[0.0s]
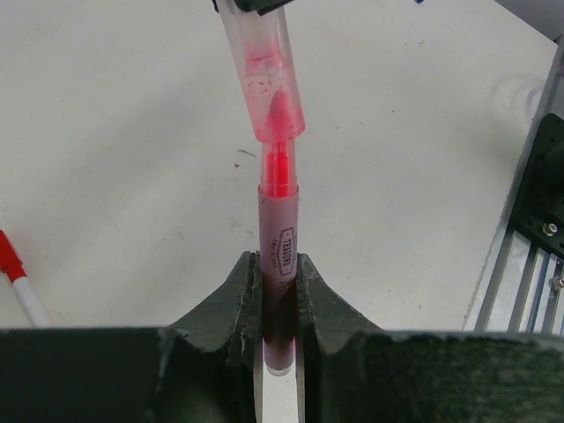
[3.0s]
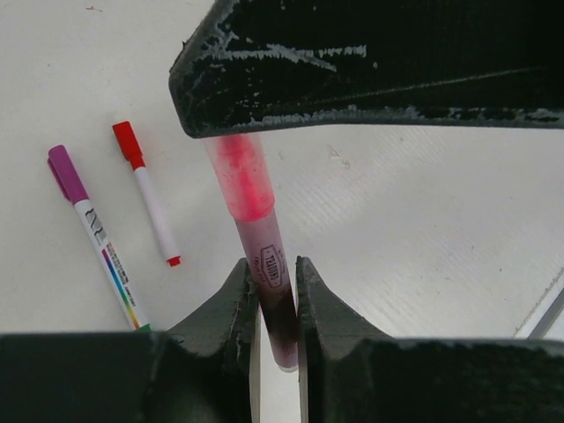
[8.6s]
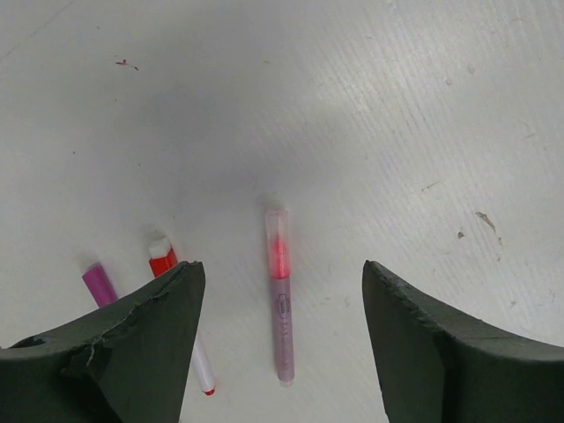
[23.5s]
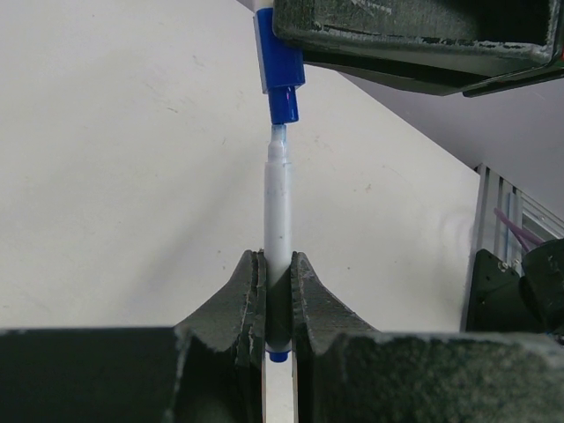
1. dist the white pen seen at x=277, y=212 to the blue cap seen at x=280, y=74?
Approximately 0.044 m.
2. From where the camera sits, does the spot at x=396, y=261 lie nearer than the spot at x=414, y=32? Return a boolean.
false
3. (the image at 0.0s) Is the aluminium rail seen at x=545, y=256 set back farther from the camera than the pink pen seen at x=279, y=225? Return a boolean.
true
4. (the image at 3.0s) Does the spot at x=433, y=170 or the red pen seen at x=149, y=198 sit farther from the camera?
Looks like the spot at x=433, y=170.
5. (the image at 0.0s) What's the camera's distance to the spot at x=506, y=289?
It's 0.348 m away.
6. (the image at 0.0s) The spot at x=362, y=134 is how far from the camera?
It's 0.376 m away.
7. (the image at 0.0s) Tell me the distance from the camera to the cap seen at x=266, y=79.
The camera is 0.085 m from the cap seen at x=266, y=79.
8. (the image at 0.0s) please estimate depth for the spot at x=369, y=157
Somewhere near 0.365 m.
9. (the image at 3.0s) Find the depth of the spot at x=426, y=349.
It's about 0.033 m away.
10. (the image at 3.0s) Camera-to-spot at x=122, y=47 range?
About 0.289 m from the camera.
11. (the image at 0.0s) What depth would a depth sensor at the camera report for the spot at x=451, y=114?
Maybe 0.427 m.
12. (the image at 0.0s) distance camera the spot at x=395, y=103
I'd estimate 0.409 m.
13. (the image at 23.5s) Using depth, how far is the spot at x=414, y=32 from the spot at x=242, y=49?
Around 0.491 m.
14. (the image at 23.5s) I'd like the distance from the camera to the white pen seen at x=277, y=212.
The white pen seen at x=277, y=212 sits about 0.127 m away.
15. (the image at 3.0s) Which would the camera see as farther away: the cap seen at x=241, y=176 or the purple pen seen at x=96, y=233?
The purple pen, by depth.
